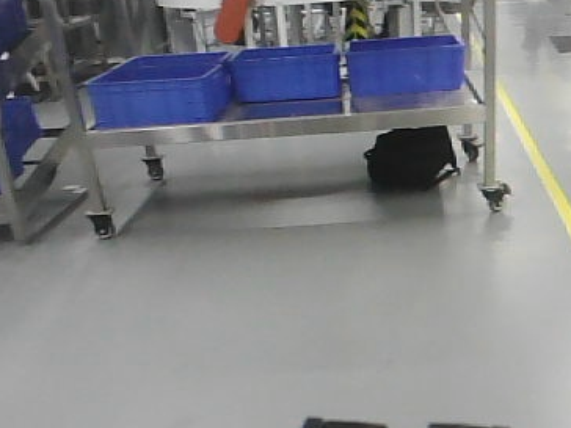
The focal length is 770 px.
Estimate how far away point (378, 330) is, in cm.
203.8
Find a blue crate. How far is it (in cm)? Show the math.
Location: (399, 65)
Edge pixels: (349, 68), (463, 62)
Apparent size = √((463 - 349)² + (68 - 62)²) = 114 px
Physical size ≈ 42.8 cm
Depth = focal length × physical size / apparent size = 770 × 42.8 / 114 = 289.1 cm
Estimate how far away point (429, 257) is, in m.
2.44
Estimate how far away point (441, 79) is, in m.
2.94
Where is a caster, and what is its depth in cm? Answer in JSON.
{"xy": [104, 223], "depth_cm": 270.6}
